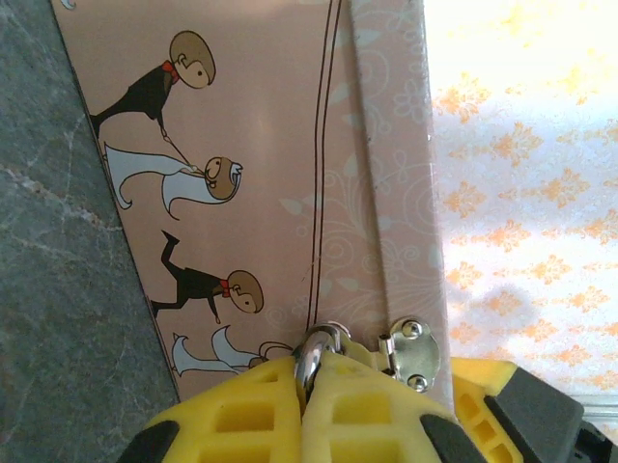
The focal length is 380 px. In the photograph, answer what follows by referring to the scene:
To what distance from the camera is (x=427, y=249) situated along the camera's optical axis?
92 mm

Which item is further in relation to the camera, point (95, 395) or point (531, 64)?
point (531, 64)

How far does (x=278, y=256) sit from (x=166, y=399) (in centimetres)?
6.2

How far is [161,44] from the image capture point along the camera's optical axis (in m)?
0.089

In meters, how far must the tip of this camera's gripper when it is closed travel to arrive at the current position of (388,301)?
0.027

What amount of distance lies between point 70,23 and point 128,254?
60 mm

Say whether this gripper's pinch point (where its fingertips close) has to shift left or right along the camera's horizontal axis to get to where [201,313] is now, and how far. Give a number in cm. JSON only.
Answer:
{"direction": "left", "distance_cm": 3.2}

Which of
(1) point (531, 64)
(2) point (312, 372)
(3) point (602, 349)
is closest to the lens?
(2) point (312, 372)

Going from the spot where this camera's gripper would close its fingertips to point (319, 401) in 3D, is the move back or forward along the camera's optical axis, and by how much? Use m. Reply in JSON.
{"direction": "back", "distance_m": 0.026}

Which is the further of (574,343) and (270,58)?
(574,343)

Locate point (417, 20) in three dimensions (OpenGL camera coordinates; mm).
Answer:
(23, 43, -77)

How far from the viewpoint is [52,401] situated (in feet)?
0.270

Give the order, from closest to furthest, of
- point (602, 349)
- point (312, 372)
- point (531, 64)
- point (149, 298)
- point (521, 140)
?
point (312, 372) → point (149, 298) → point (531, 64) → point (521, 140) → point (602, 349)

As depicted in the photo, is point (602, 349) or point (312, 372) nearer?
point (312, 372)

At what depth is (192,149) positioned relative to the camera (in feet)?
0.315

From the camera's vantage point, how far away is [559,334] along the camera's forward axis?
64.8cm

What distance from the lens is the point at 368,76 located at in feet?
0.271

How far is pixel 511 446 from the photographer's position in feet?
0.509

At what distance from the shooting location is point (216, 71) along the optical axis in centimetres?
8.9

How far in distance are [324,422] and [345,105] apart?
0.213ft

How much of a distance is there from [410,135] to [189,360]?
0.093m

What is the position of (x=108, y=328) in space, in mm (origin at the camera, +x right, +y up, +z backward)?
(-51, -25, -99)

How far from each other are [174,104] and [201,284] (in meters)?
0.049

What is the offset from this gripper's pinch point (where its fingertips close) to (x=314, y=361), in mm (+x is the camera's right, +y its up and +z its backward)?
(1, 6, 10)

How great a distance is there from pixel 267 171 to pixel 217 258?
2.9 cm

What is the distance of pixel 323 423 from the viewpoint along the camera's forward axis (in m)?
0.061

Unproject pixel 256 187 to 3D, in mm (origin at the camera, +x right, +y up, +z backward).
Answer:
(-12, 11, -96)
